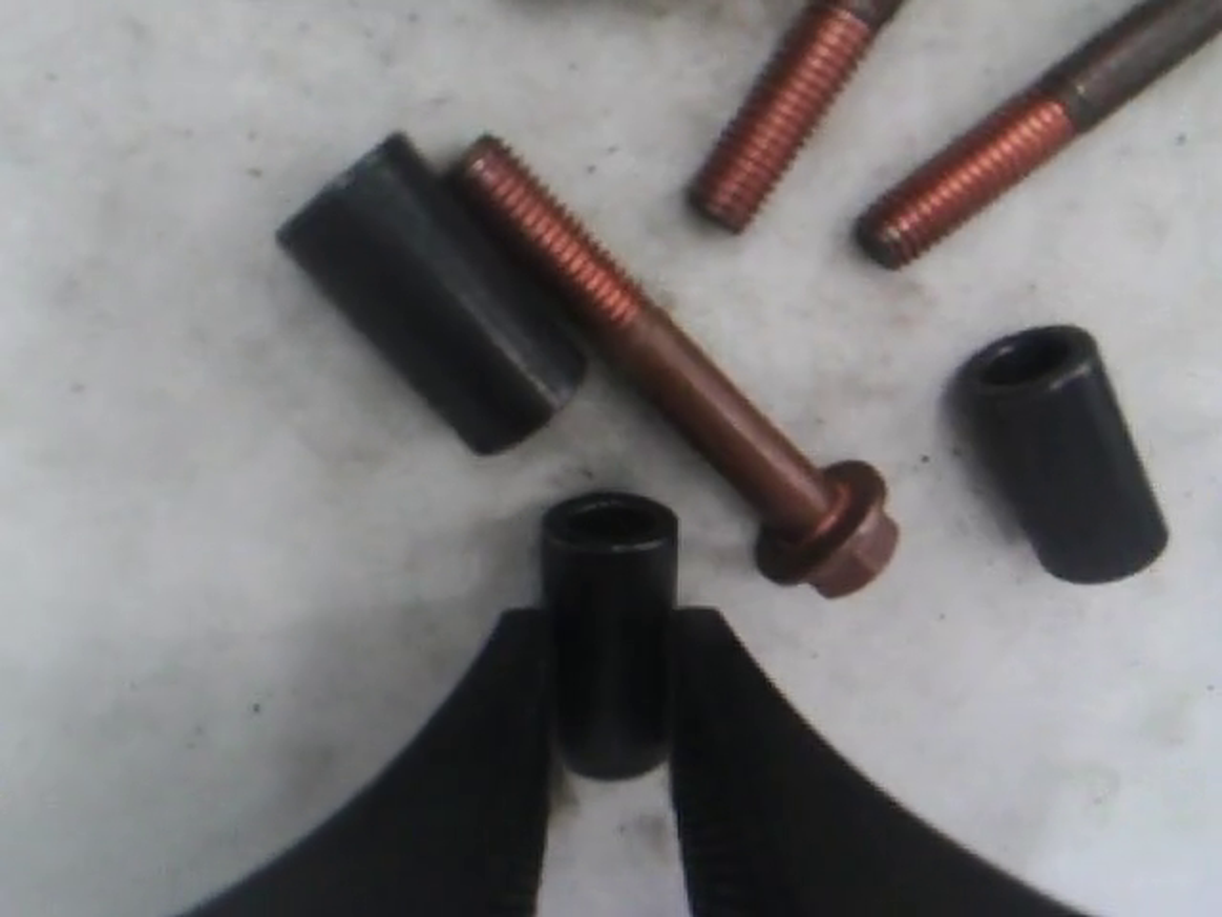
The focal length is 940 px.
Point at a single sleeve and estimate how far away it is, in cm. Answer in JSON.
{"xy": [608, 575], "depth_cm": 11.0}
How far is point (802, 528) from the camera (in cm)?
12.2
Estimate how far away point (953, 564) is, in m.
0.141
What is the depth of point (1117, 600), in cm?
15.0
